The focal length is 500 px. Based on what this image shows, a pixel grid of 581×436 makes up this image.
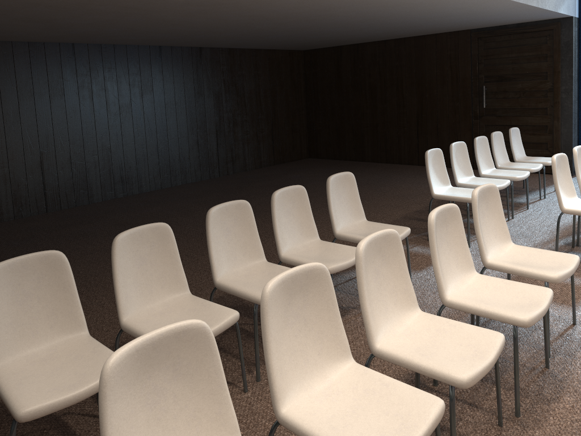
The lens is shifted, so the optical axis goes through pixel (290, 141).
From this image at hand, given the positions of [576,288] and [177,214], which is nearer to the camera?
[576,288]

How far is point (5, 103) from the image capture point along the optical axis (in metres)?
6.82

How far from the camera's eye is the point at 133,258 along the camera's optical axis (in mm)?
2648

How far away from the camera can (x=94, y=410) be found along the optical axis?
2.56 m

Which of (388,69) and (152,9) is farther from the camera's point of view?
(388,69)

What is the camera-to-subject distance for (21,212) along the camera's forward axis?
23.0ft

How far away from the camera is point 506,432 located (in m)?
2.24

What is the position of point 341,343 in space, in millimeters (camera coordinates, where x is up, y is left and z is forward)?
(-818, -208, 2014)

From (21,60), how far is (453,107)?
701 centimetres

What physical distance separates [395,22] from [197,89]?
12.7 feet

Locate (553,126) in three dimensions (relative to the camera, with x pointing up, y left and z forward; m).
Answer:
(0.24, -4.18, 7.91)

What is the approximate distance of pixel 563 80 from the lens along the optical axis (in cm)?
773

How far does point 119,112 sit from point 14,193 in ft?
6.39

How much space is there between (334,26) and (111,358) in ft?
21.0

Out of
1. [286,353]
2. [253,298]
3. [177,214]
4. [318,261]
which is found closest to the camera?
[286,353]

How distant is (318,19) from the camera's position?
631cm

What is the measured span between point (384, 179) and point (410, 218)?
252 centimetres

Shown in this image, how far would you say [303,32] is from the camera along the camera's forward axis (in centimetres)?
774

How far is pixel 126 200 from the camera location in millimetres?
7808

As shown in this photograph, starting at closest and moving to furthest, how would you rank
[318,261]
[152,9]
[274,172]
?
[318,261] → [152,9] → [274,172]

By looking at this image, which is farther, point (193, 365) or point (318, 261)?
point (318, 261)

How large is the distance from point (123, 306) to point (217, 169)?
7.05 m

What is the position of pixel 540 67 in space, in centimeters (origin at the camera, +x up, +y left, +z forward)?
(117, -399, 795)
